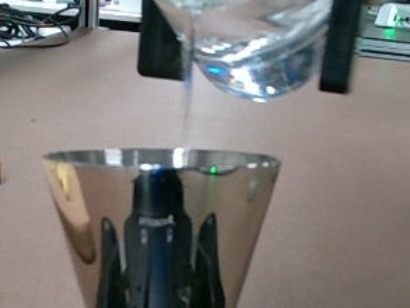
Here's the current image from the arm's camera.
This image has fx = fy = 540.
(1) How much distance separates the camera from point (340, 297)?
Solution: about 29.2 cm
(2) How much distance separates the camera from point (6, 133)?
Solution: about 50.5 cm
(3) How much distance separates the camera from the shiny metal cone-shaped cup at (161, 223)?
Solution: about 10.9 cm
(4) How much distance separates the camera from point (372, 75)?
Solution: about 105.2 cm
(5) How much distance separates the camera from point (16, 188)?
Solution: about 38.9 cm
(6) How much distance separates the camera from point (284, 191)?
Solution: about 43.2 cm
